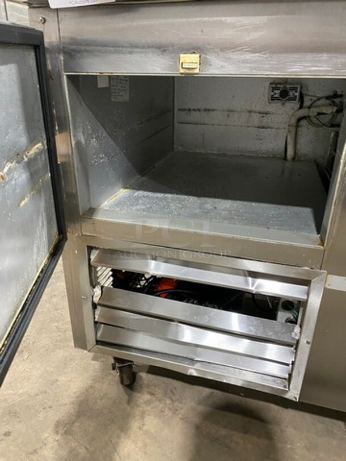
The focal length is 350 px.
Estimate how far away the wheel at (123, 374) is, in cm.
97.1
